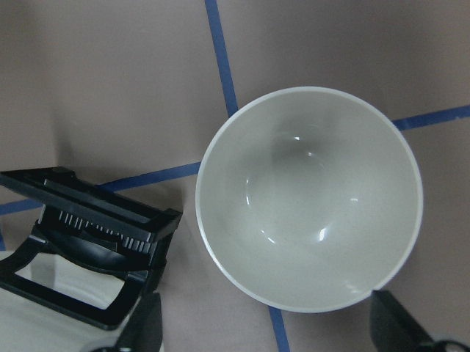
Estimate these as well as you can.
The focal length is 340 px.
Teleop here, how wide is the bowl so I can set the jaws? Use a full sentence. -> The width across the bowl works out to 15.1 cm.
